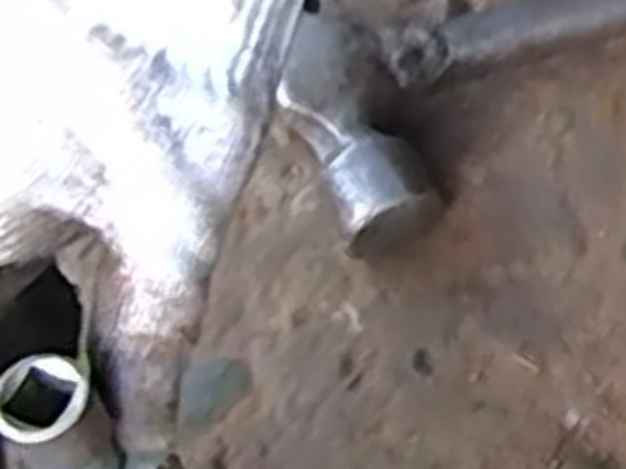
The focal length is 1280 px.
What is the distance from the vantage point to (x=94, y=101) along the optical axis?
0.961 feet

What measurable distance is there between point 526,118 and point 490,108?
0.048ft

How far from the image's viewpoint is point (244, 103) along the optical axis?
30.5 cm

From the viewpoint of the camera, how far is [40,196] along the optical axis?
29.4 centimetres

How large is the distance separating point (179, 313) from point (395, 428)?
0.15m

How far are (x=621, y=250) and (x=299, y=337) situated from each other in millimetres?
125

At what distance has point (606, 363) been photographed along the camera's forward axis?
1.482 feet

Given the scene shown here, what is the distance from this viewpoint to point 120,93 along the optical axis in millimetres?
291

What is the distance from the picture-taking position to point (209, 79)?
0.977 feet

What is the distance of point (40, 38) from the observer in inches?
12.19

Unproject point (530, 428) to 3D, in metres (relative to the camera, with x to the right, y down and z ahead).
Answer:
(0.075, 0.068, 0.437)

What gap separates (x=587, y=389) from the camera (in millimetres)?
447

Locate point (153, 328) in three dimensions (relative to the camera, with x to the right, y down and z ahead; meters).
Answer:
(-0.038, 0.023, 0.312)

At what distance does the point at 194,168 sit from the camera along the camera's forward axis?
0.985 ft

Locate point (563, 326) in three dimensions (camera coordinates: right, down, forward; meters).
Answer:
(0.091, 0.034, 0.459)

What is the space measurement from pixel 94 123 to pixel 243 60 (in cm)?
3.8
